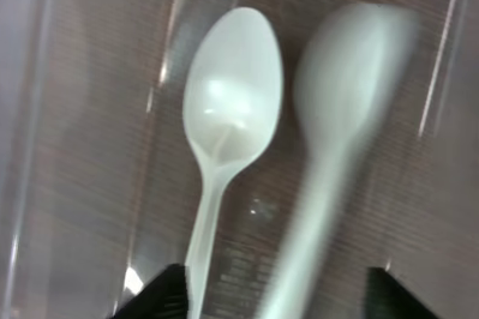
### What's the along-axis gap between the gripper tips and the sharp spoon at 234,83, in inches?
2.1 in.

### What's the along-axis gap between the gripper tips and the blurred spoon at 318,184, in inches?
2.8 in.

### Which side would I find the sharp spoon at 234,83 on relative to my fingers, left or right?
Left.

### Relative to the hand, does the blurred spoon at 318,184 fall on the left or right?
Right.

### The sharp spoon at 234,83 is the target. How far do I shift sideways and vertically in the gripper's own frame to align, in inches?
Left: 0.5 in, up: 1.4 in.

